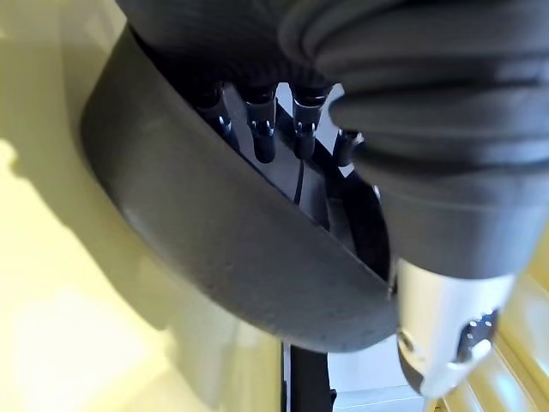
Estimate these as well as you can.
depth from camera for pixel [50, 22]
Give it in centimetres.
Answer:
10.2 centimetres
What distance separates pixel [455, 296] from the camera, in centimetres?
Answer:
6.7 centimetres
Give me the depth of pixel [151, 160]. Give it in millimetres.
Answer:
90 millimetres
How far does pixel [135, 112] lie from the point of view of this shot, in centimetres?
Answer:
8.7 centimetres
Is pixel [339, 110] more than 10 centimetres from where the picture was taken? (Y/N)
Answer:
N
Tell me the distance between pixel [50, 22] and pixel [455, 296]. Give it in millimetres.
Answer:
167 millimetres
